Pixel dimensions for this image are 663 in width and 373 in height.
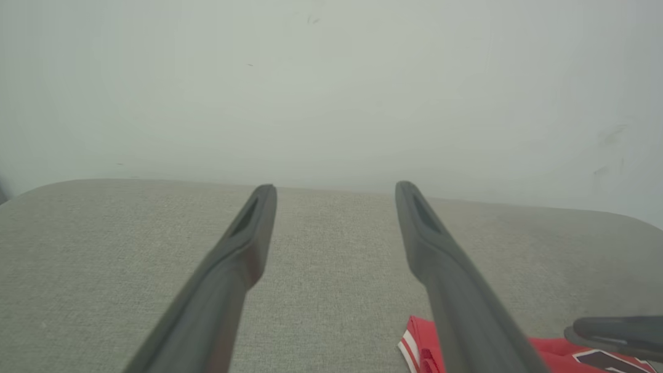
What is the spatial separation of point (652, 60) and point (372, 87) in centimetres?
63.6

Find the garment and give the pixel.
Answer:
[558,364]

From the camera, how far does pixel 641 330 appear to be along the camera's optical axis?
0.145m

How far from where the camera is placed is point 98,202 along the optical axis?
0.418 meters

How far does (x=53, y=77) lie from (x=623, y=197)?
136.2 centimetres

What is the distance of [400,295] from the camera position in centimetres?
31.0

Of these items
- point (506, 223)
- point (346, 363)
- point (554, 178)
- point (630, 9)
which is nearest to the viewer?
point (346, 363)

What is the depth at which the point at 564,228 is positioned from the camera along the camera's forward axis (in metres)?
0.469

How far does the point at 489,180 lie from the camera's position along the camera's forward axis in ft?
2.330

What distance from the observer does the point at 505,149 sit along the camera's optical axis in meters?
0.670

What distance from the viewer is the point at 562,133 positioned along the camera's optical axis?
657mm

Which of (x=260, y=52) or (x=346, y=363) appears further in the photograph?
(x=260, y=52)

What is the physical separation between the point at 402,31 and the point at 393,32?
0.018 metres

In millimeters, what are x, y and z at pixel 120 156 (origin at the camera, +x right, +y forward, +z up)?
(-441, 644, 63)

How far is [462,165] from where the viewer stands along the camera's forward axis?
685 mm

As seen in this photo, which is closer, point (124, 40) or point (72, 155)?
point (124, 40)

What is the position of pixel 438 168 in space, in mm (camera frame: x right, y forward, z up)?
(248, 685, 43)

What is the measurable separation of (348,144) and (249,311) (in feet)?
1.420
